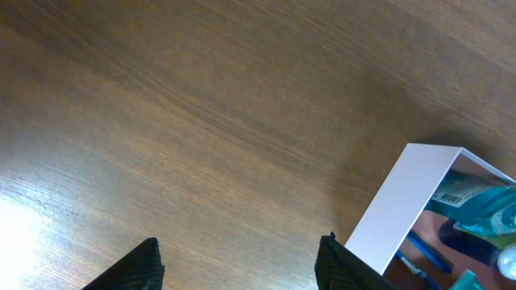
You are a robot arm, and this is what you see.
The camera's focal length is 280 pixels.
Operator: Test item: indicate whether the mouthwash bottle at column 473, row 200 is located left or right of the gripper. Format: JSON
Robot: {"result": "right"}
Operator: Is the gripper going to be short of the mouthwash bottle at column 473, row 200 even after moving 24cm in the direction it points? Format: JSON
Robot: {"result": false}
